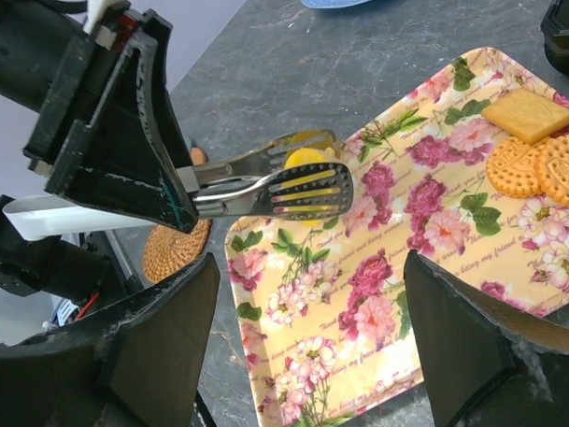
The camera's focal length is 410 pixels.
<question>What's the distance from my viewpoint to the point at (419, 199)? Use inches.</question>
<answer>The point at (419, 199) sits about 12 in away.</answer>
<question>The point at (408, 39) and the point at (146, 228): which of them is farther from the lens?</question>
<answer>The point at (146, 228), it's more distant.</answer>
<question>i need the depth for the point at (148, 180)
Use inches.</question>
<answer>The depth is 10 in.</answer>
